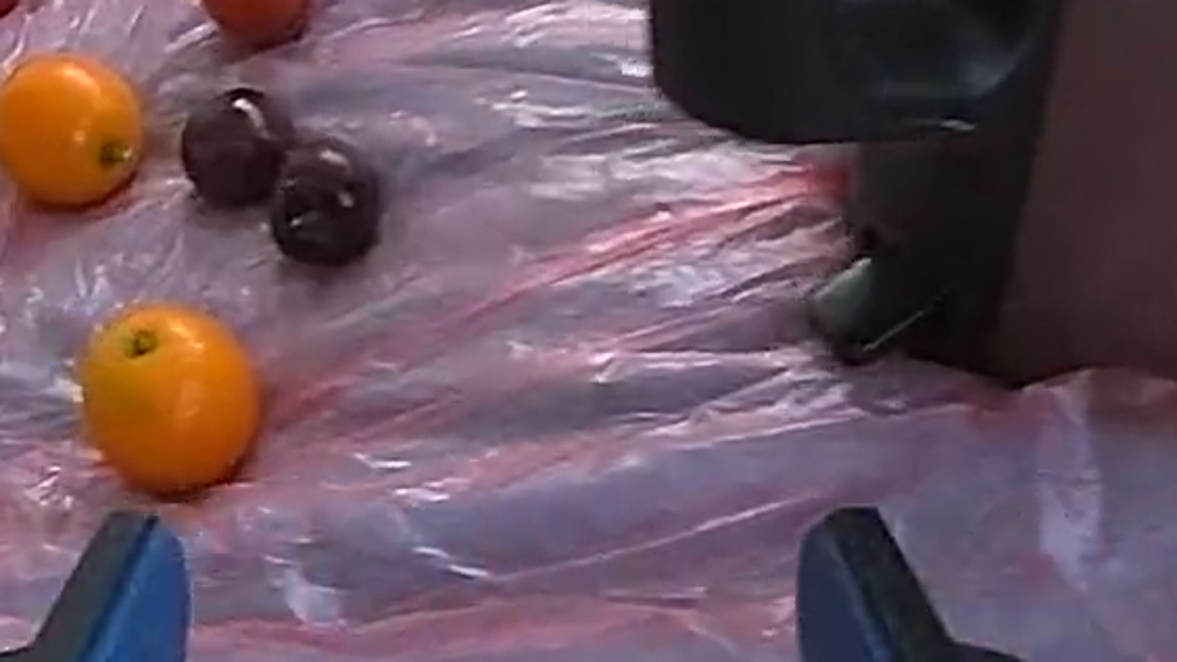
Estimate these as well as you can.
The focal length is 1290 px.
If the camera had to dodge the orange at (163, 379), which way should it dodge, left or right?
right
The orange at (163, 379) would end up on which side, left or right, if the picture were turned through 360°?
left
